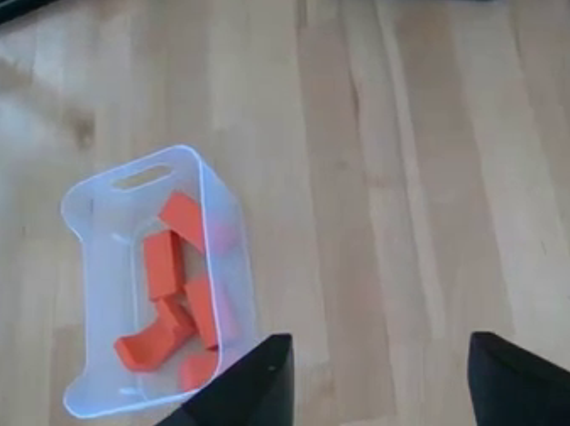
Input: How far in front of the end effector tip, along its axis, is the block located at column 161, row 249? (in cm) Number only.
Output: 37.2
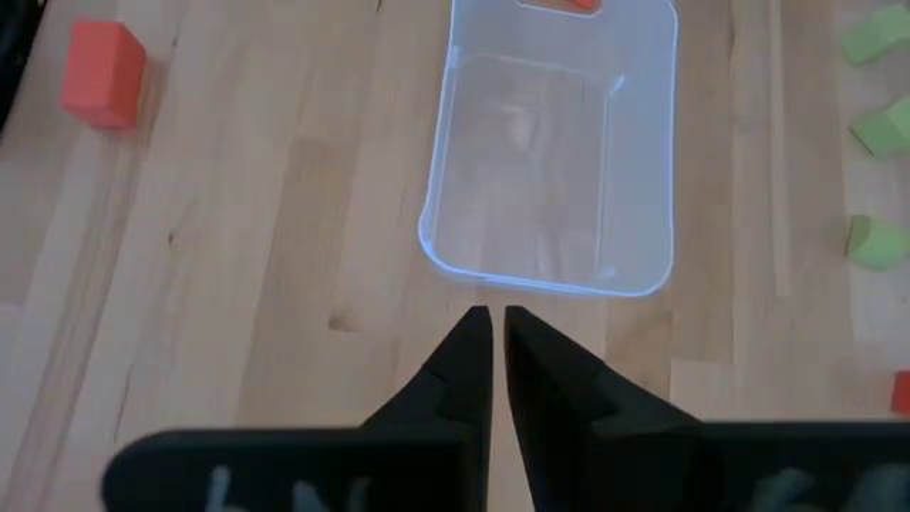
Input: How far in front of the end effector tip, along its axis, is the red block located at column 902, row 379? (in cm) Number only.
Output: 18.7
